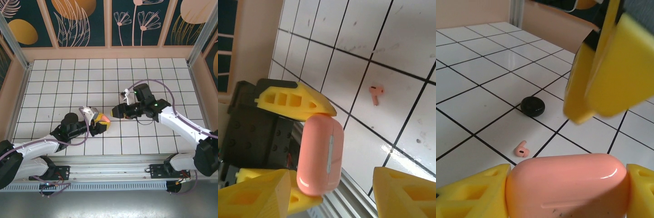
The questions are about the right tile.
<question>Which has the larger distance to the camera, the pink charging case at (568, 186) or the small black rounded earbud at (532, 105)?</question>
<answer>small black rounded earbud</answer>
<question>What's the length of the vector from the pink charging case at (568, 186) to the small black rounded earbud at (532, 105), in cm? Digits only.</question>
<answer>28.6</answer>
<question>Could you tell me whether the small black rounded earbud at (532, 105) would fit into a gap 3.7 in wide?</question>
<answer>yes</answer>
